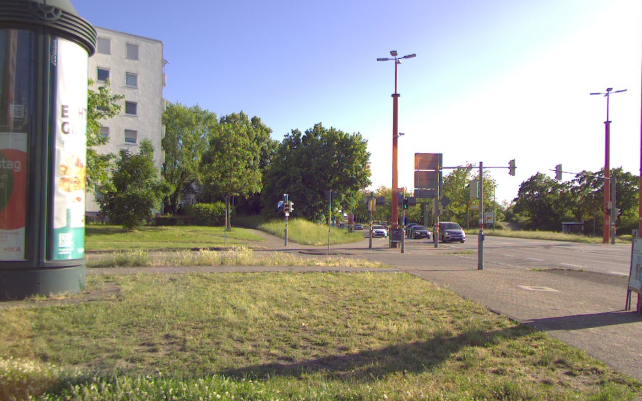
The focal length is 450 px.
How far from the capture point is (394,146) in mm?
31098

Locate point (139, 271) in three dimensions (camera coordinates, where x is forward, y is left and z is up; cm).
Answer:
(927, 383, -143)

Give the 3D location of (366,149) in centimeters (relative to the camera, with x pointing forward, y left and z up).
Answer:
(5582, -549, 597)

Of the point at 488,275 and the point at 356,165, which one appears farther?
the point at 356,165

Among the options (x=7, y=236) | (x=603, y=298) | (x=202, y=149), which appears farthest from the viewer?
(x=202, y=149)

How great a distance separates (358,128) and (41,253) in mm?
52032

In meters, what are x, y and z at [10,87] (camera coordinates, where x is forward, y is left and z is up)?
(6.66, 4.70, 1.65)

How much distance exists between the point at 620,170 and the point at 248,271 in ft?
277

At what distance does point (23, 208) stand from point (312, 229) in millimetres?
34169

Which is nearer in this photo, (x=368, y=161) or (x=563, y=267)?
(x=563, y=267)

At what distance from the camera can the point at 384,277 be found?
34.3 ft

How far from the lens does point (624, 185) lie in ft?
251

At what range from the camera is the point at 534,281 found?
10910mm

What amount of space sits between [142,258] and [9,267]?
534cm

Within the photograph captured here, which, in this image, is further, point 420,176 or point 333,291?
point 420,176

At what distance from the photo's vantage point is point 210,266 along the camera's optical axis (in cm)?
1036

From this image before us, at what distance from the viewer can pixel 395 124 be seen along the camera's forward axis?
31.2 metres

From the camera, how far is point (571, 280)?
11.5 metres

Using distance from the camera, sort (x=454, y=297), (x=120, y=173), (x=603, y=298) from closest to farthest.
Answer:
1. (x=454, y=297)
2. (x=603, y=298)
3. (x=120, y=173)

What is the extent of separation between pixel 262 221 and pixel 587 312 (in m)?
38.7

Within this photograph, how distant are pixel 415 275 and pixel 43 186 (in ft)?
26.1

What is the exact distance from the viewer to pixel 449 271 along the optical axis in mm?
12067

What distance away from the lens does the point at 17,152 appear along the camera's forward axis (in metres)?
6.63
